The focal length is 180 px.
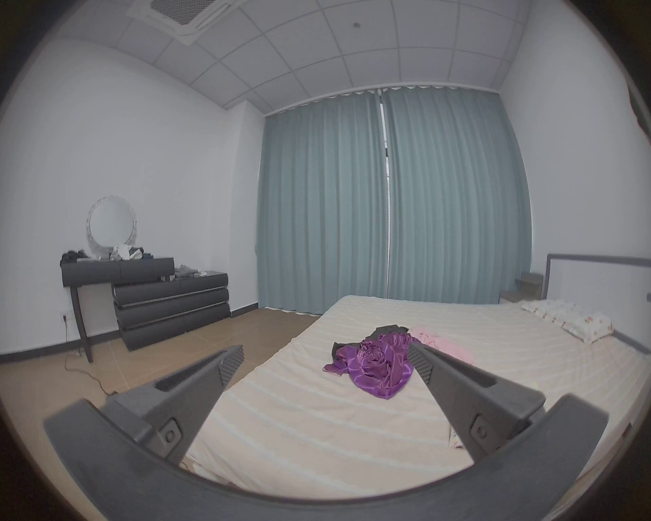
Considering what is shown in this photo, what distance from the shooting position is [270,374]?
50.5 cm

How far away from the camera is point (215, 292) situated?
1.741 meters

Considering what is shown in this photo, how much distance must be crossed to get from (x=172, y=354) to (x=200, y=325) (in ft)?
1.671

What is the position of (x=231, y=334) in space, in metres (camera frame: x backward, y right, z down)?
(-1.520, -0.903, 0.726)

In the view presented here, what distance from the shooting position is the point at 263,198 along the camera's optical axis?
2.193m

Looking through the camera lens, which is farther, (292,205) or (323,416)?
(292,205)

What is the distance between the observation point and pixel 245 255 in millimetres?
2104

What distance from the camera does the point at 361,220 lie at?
179.4 centimetres

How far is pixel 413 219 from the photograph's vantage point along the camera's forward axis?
5.312 feet

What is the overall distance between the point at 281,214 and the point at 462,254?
207.4cm

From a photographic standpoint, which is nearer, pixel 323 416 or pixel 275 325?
pixel 323 416

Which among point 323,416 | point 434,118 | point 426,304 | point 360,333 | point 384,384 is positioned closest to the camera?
point 323,416

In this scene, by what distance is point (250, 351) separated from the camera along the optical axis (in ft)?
4.266

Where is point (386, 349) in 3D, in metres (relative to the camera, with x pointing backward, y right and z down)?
(-0.511, 0.199, 0.286)

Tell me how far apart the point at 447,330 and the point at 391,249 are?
1.030m

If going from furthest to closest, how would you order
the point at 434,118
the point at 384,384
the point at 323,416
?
the point at 434,118, the point at 384,384, the point at 323,416

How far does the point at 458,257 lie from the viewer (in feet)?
4.863

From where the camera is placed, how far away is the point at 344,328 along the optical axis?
0.886m

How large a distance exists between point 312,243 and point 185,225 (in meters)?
1.459

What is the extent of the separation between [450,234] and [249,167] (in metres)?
2.495

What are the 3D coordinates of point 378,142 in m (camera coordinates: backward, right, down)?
(-1.674, 0.605, -1.306)

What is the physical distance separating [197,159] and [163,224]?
88.3cm

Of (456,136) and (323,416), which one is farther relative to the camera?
(456,136)
